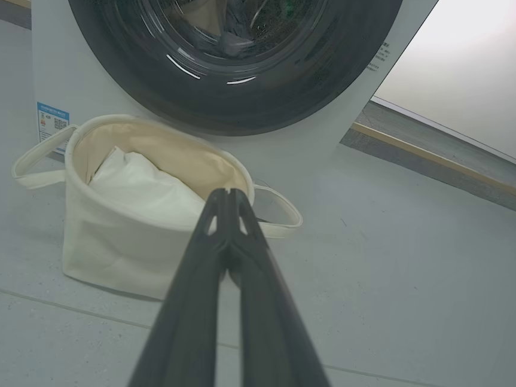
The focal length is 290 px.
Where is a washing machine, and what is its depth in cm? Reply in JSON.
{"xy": [240, 48], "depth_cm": 58.4}
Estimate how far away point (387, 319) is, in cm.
66.5
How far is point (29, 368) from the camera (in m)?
0.387
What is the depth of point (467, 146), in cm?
157.9
